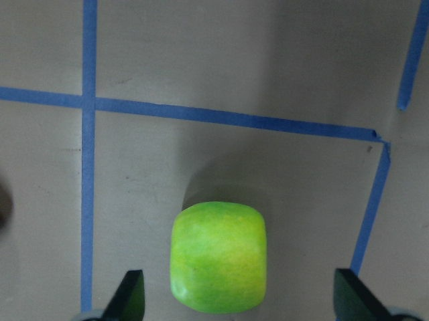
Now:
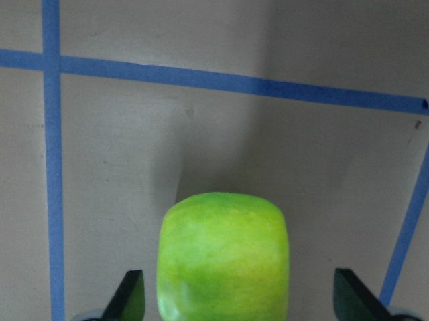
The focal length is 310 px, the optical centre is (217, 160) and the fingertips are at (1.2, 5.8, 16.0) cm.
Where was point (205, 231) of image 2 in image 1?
[206, 230]
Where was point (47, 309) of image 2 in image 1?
[77, 294]
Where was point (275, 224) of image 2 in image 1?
[256, 225]
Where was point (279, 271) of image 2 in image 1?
[259, 259]
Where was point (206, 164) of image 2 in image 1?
[206, 180]
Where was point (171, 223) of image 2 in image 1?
[180, 224]
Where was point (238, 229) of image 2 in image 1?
[229, 229]
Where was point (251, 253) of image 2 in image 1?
[238, 246]
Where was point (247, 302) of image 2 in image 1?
[235, 281]
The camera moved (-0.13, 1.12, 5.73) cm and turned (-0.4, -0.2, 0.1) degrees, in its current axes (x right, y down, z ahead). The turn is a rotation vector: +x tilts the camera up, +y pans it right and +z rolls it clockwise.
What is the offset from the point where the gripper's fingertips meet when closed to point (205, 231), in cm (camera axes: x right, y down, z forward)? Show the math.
Match in image 1: (206, 230)
Lens distortion: small
Without the rotation = (206, 230) rotated by (0.4, 0.2, -0.1) degrees = (207, 228)
Shift in y = 228 - 231 = -3 px, too small to triangulate
Depth by eye ≈ 15.1 cm
Right of the camera = (x - centre x) * depth / focal length = (205 - 217) * 15.1 / 310 = -0.6 cm
Down from the camera = (y - centre y) * depth / focal length = (231 - 160) * 15.1 / 310 = 3.5 cm
Offset = (right, down, depth) - fingertips = (-0.6, 3.5, 15.1) - (1.2, 5.8, 16.0) = (-1.8, -2.3, -0.9) cm
Would the fingertips close on that exact spot? no
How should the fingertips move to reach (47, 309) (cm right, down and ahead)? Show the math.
Match in image 1: (77, 294)
Lens distortion: small
Without the rotation = (77, 294) rotated by (0.4, 0.2, -0.1) degrees = (79, 291)
Shift in x = 79 - 47 = 32 px
Pixels from centre = 79 - 217 = -138 px
Depth = (focal length * move right - pixels from centre * move ahead) / shift = (310 * (-0.13) - (-138) * 5.73) / 32 = (-40.3 - (-790.74)) / 32 = 750.44 / 32 = 23.5 cm
Right of the camera ≈ -13.0 cm
Down from the camera ≈ 11.5 cm
Offset = (right, down, depth) - fingertips = (-13.0, 11.5, 23.5) - (1.2, 5.8, 16.0) = (-14.2, 5.7, 7.5) cm
Would the fingertips close on that exact spot? no
